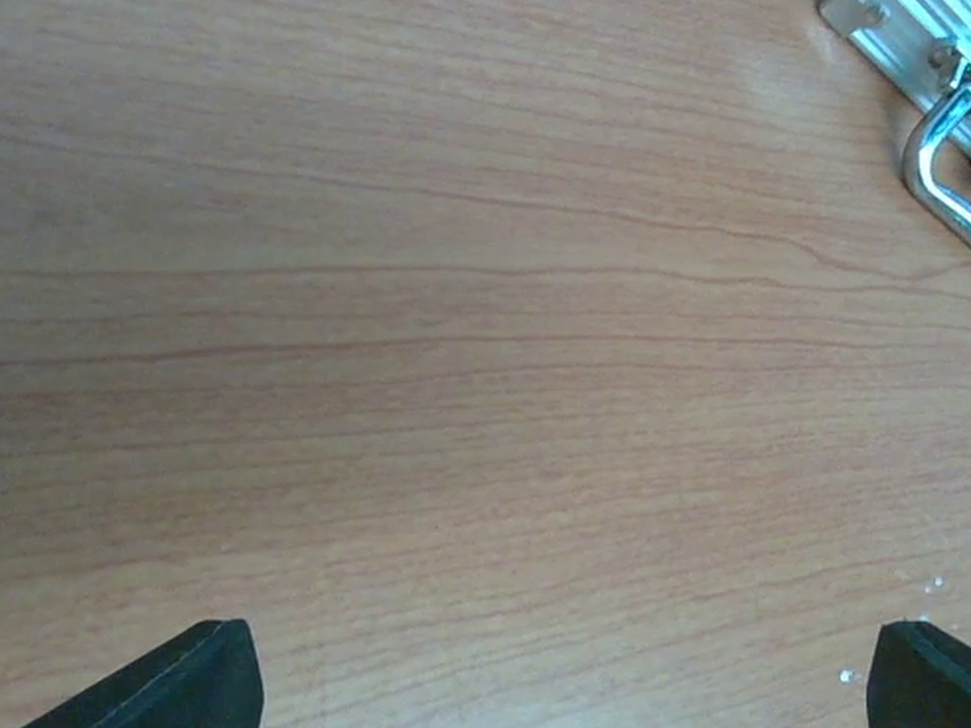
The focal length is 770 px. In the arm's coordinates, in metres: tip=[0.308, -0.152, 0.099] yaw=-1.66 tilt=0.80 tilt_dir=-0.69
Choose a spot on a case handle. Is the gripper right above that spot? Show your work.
Case handle: at (968, 95)
Going straight down, the gripper lands at: (366, 615)
Offset right in the picture ≈ 0.204 m
Offset up in the picture ≈ 0.175 m
Picture right, in the arm's axes = (cos(yaw), sin(yaw)) = (cos(-1.66), sin(-1.66)) = (-0.089, -0.996)
Picture up, in the arm's axes = (-sin(yaw), cos(yaw)) = (0.996, -0.089)
Move = offset right × picture right + offset up × picture up = 0.204 × (-0.089, -0.996) + 0.175 × (0.996, -0.089) = (0.156, -0.219) m
Goal = tip + move = (0.308, -0.152) + (0.156, -0.219) = (0.464, -0.371) m
Length of the move = √(0.156² + (-0.219)²) = 0.269 m
Lined up (within 0.02 m)? 0.269 ≥ 0.02, so no
